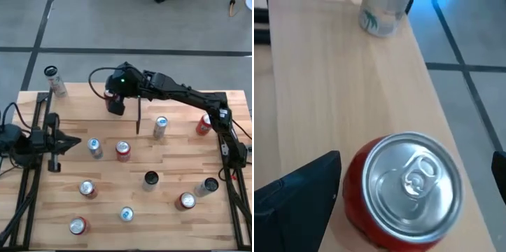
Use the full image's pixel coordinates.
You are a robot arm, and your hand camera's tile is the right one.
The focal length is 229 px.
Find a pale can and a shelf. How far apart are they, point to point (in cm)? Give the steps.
Pale can: pixel (381, 16), depth: about 28.6 cm
Shelf: pixel (339, 91), depth: about 26.2 cm
Difference across the image: about 10.8 cm
Depth difference = 28.6 - 26.2 = 2.4 cm
Straight-line distance = sqrt(difference across the image^2 + depth difference^2) = sqrt(10.8^2 + 2.4^2) = 11.1 cm
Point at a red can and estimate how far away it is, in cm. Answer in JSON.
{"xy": [406, 192], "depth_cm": 13.1}
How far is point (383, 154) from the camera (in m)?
0.14
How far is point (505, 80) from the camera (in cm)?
200.4
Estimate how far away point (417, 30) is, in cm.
190.6
